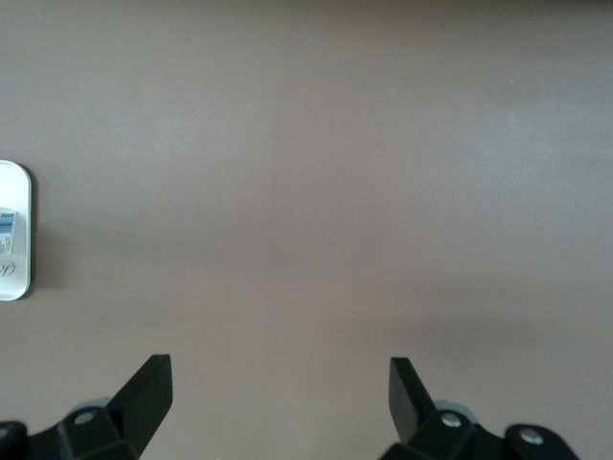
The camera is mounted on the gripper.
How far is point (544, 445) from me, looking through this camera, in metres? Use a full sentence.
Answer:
From the lens, point (544, 445) is about 0.092 m away.
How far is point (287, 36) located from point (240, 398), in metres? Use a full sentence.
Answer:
As the crow flies, point (287, 36) to point (240, 398) is 0.580 m.
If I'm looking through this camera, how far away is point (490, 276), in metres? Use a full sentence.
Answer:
The depth at point (490, 276) is 0.594 m.
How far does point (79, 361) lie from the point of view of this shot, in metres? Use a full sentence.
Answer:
The depth of point (79, 361) is 0.610 m.
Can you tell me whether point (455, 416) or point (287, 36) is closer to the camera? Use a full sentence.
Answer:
From the camera's viewpoint, the closer of point (455, 416) and point (287, 36) is point (455, 416).
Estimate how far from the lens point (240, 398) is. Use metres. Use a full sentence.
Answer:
Seen from the camera, point (240, 398) lies at a depth of 0.618 m.
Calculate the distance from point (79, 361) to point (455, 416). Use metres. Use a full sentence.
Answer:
In the real scene, point (79, 361) and point (455, 416) are separated by 0.679 m, point to point.
